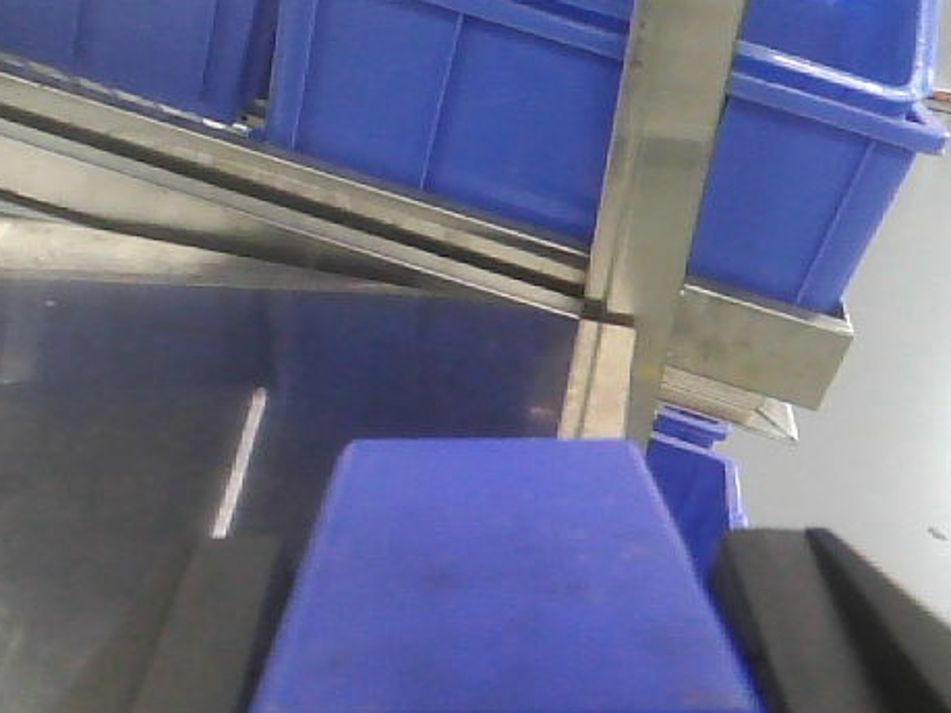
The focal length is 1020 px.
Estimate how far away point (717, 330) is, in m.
0.723
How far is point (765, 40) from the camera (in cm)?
93.0
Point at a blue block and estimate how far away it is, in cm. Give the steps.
Pixel: (504, 668)
Opposite edges: (276, 646), (732, 646)
Apparent span = 732 − 276 = 456 px
Actual span ≈ 3.7 cm
Distance from the camera = focal length × actual span / apparent span = 1020 × 3.7 / 456 = 8.3 cm
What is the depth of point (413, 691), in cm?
7.9
